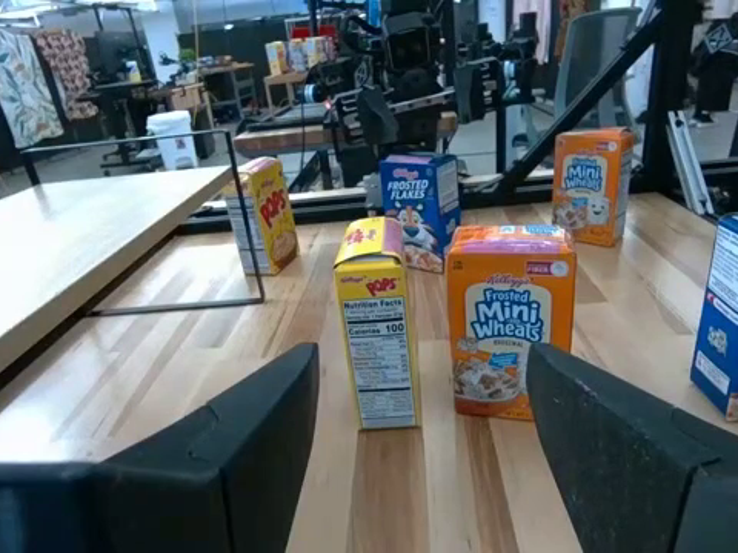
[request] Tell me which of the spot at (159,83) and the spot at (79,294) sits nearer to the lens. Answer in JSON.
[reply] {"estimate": "spot at (79,294)"}
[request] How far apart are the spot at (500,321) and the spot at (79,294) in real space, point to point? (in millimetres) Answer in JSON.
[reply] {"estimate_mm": 228}
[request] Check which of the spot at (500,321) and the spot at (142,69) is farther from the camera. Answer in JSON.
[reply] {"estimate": "spot at (142,69)"}
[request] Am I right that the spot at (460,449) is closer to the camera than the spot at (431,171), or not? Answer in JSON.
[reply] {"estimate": true}
